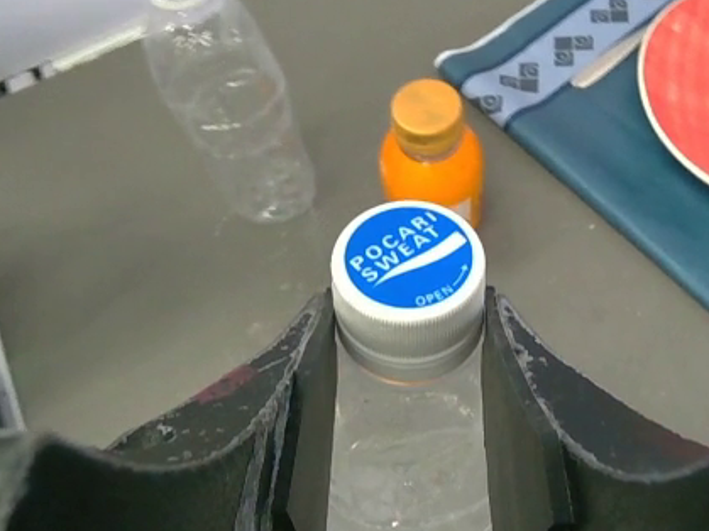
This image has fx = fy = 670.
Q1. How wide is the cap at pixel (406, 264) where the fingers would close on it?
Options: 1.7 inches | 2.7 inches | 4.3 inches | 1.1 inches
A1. 1.1 inches

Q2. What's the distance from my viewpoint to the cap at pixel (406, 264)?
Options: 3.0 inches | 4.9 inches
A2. 4.9 inches

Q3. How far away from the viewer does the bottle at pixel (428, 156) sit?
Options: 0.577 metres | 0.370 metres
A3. 0.370 metres

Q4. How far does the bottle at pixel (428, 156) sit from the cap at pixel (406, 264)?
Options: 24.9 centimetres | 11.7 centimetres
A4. 24.9 centimetres

